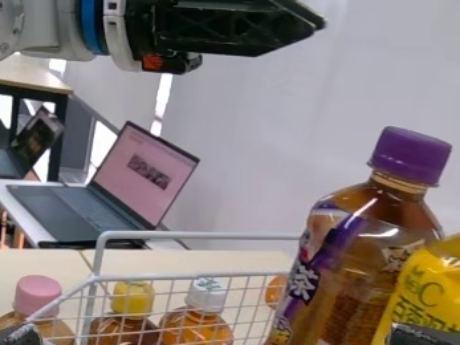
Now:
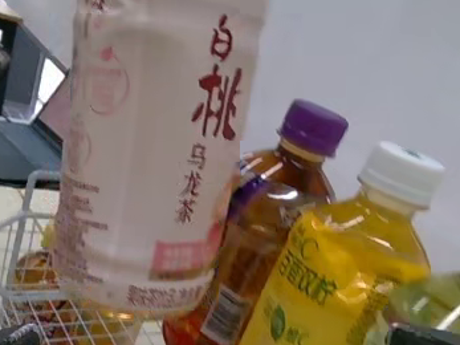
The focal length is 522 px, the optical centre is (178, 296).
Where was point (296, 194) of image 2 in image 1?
[397, 231]
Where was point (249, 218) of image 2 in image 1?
[345, 262]
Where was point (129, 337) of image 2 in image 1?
out of view
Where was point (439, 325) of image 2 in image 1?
out of view
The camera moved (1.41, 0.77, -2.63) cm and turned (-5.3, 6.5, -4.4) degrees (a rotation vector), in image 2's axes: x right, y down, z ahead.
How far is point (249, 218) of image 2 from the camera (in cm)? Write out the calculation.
In image 1: (345, 262)
Lens distortion: small
Corrected for the turn = (345, 262) rotated by (5.3, -6.5, 4.4) degrees = (287, 225)
Parallax in x = 287 − 249 = 38 px
Pixels from centre = 287 − 178 = 109 px
Depth = (focal length × move right − pixels from centre × move ahead) ÷ parallax = (522 × 1.41 − 109 × (-2.63)) ÷ 38 = (736.02 − (-286.67)) ÷ 38 = 1022.69 ÷ 38 = 26.9 cm
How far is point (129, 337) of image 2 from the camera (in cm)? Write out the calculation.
In image 1: out of view, so can't triangulate
Estimated depth ≈ 43.9 cm
